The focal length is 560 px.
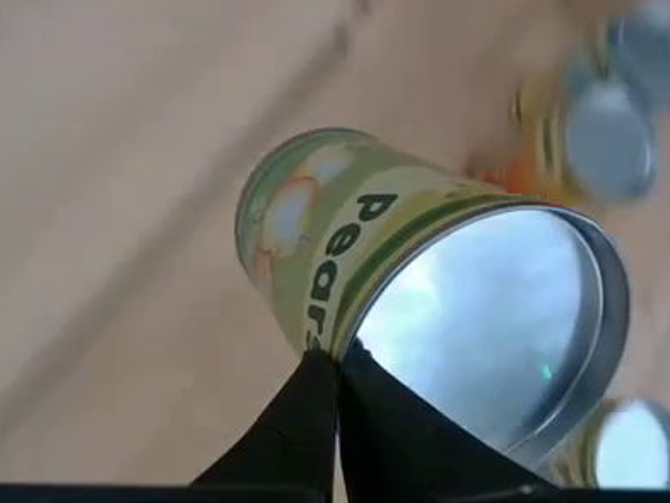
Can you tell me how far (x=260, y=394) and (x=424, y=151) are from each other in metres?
0.212

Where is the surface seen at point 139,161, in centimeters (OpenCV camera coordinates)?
(-10.7, -4.9, 29.3)

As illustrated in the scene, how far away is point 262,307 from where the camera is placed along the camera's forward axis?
34.7cm

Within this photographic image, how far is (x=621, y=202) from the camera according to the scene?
34.7cm

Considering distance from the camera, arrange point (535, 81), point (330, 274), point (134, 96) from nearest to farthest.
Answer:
point (330, 274), point (134, 96), point (535, 81)

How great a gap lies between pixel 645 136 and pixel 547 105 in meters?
0.063

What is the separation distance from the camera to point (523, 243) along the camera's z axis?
0.425ft

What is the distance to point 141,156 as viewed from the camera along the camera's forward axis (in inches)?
11.54

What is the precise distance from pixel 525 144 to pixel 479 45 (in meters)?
0.107

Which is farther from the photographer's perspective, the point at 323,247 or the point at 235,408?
the point at 235,408

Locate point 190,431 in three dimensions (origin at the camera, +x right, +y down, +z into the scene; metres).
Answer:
(-0.085, 0.106, 0.314)

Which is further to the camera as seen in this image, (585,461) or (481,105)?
(481,105)

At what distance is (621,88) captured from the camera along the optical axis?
36.7cm

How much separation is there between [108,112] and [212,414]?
0.599ft

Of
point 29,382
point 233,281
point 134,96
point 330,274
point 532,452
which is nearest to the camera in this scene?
point 330,274

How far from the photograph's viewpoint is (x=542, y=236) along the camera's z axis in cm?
13.0

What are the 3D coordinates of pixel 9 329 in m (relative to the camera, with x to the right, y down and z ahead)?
(-0.156, 0.037, 0.248)

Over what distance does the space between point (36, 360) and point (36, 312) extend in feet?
0.076

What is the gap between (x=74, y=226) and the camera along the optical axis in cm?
27.0

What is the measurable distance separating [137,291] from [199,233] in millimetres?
52

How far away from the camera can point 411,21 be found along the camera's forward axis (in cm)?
43.5

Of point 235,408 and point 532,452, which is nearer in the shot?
point 532,452

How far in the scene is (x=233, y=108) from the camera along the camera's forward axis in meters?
0.321
